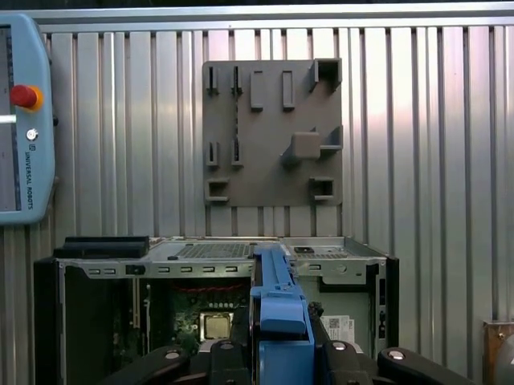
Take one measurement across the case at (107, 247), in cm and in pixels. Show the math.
Actual size ≈ 9.1 cm
Edge pixels: (59, 247), (148, 247)
Apparent size = 148 - 59 = 89 px
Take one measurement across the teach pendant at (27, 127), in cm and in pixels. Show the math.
Actual size ≈ 28.9 cm
Edge pixels: (27, 16), (27, 223)
Apparent size = 223 - 16 = 207 px
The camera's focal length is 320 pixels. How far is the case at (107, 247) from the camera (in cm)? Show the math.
Distance from the camera = focal length × actual size / apparent size = 320 × 9.1 / 89 = 32.7 cm
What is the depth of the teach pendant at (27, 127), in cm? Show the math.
Distance from the camera = focal length × actual size / apparent size = 320 × 28.9 / 207 = 44.7 cm
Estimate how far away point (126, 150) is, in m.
0.48
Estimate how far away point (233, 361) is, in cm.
10.1
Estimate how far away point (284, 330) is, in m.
0.12
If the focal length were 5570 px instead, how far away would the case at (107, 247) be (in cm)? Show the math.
Distance from the camera = focal length × actual size / apparent size = 5570 × 9.1 / 89 = 569.5 cm
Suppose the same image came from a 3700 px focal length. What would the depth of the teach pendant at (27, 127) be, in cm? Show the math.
Distance from the camera = focal length × actual size / apparent size = 3700 × 28.9 / 207 = 516.6 cm
